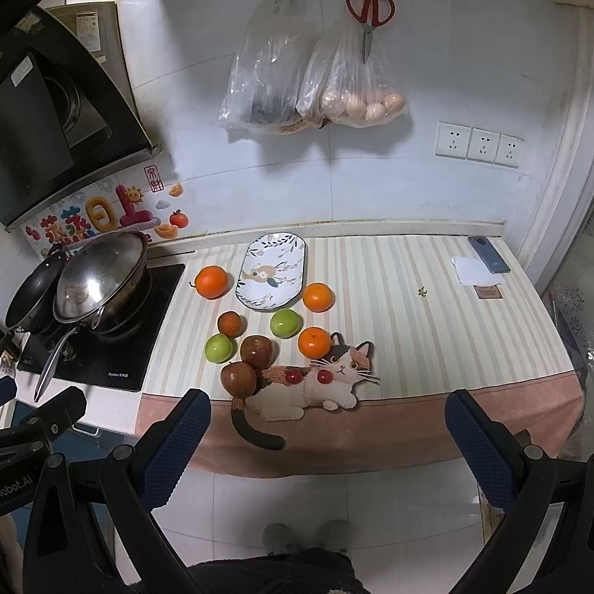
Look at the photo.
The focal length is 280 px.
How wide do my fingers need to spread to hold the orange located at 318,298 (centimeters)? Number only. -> 7
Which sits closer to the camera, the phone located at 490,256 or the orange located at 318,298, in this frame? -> orange
